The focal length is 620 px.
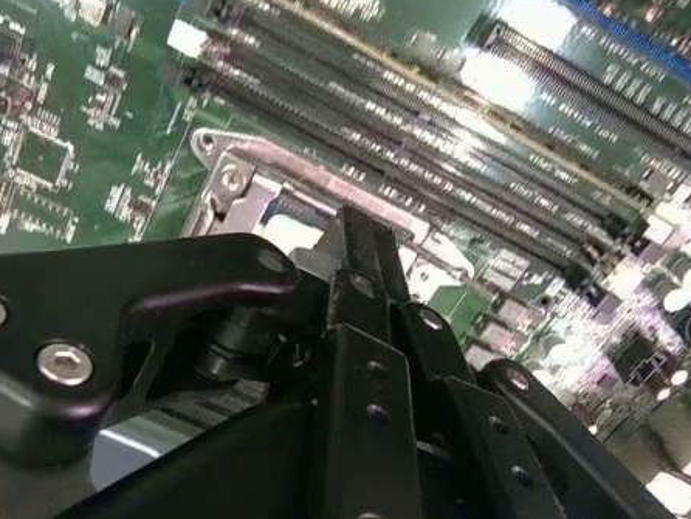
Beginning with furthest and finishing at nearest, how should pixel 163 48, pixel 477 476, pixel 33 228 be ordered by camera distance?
pixel 33 228 → pixel 163 48 → pixel 477 476

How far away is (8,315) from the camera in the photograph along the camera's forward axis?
7.0 centimetres

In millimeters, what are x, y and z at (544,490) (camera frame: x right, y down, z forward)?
(27, 32, 84)

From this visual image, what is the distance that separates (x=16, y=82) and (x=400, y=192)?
0.409 ft

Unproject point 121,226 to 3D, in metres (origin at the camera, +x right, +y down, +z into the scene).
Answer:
(-0.076, -0.011, 0.206)

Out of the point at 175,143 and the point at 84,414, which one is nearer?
the point at 84,414

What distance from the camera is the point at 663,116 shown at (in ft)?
0.63

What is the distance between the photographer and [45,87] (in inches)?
7.32

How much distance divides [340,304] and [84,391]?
53 mm

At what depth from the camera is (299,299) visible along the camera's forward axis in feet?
0.38

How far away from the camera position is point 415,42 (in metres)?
0.18

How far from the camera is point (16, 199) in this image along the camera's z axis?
0.20m

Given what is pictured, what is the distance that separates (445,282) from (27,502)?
0.17 meters

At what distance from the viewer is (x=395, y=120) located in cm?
19.0

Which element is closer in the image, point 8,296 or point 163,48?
point 8,296

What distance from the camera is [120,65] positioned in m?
0.18

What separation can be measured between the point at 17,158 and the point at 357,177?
0.364 ft

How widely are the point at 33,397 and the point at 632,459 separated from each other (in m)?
0.22

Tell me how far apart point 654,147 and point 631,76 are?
0.02m

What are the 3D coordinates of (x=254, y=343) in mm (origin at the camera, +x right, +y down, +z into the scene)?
(-16, 15, 107)

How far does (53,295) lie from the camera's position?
3.00 inches

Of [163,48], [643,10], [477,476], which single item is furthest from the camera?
[163,48]

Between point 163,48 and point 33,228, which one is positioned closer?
point 163,48
